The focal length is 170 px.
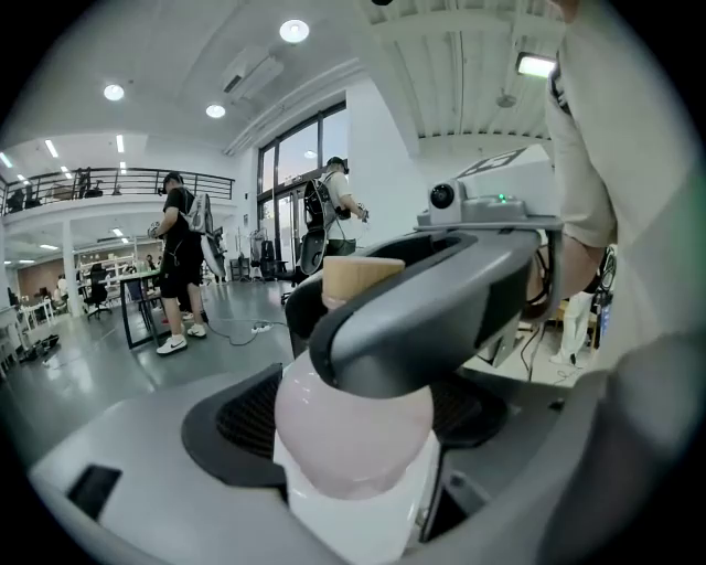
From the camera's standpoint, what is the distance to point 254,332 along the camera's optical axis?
1643 millimetres

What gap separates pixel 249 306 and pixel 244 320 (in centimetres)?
64.8

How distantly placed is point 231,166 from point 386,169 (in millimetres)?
5806

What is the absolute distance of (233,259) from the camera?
4.889 m

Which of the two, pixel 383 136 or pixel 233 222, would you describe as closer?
pixel 383 136

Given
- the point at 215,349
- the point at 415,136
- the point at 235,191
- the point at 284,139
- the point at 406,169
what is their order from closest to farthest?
the point at 215,349 → the point at 415,136 → the point at 406,169 → the point at 284,139 → the point at 235,191

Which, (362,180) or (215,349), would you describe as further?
(362,180)

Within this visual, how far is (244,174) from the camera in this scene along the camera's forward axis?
14.598ft

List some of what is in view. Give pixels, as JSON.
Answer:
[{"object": "bottle", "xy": [350, 425]}]

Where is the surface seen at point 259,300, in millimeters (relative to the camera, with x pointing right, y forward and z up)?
(-1683, 2808, -338)

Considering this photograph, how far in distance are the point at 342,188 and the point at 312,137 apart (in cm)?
373.1

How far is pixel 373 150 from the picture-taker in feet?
8.612

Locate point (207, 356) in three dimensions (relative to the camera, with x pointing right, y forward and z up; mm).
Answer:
(-1278, 1132, -664)

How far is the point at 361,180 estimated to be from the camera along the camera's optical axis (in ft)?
9.379

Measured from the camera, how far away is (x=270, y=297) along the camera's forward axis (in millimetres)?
3042

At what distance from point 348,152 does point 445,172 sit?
1.896m

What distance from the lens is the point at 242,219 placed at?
4742mm

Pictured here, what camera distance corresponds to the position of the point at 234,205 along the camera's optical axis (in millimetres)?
4838
